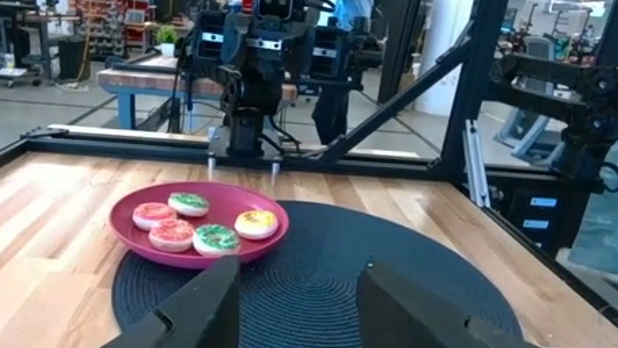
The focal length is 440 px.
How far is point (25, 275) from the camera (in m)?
0.426
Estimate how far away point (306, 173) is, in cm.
78.9
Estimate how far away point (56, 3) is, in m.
4.387
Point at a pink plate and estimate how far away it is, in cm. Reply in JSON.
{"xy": [231, 199], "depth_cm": 58.9}
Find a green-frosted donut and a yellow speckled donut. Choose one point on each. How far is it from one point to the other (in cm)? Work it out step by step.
Green-frosted donut: at (219, 238), depth ≈ 46.8 cm
Yellow speckled donut: at (256, 226), depth ≈ 50.1 cm
Gap across the image ≈ 4.0 cm
Depth gap = 50.1 − 46.8 = 3.3 cm
Distance = √(gap across the image² + depth gap²) = √(4.0² + 3.3²) = 5.2 cm
